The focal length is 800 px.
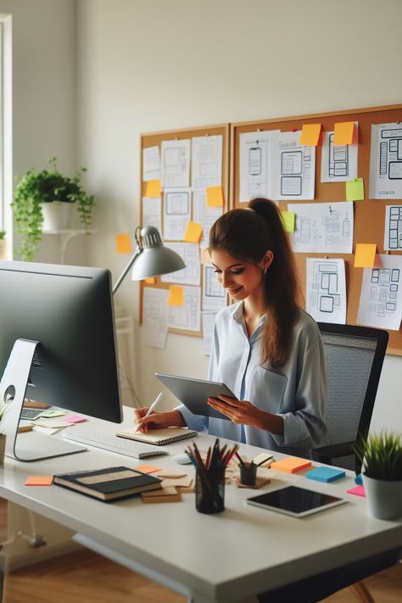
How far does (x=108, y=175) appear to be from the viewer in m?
4.23

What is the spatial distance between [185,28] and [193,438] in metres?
2.29

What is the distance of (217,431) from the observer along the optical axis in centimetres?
232

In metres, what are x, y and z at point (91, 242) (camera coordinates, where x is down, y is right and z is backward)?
(-0.32, -0.60, -4.39)

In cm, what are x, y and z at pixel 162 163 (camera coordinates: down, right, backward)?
(-67, -19, -390)

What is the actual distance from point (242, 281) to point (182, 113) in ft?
5.87

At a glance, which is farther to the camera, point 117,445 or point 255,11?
point 255,11

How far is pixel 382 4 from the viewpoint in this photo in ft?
9.51

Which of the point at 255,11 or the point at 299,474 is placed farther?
the point at 255,11

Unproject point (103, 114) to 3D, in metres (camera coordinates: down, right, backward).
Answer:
(-0.99, -0.51, -4.23)

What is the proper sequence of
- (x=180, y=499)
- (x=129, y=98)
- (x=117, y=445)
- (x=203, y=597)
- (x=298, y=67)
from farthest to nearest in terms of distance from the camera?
(x=129, y=98), (x=298, y=67), (x=117, y=445), (x=180, y=499), (x=203, y=597)

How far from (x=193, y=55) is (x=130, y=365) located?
5.13 ft

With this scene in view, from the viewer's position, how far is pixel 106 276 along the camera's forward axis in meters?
1.81

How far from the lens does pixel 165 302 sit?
394 cm

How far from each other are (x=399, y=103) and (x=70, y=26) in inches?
85.4

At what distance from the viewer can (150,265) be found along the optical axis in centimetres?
258

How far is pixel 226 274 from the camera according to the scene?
2.20 meters

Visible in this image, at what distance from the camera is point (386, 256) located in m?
2.93

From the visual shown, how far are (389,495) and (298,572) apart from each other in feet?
0.93

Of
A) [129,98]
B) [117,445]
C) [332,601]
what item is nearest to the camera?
[117,445]

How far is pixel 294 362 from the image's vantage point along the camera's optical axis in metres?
2.22

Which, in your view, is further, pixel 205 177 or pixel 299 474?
pixel 205 177

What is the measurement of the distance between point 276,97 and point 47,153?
4.88 ft
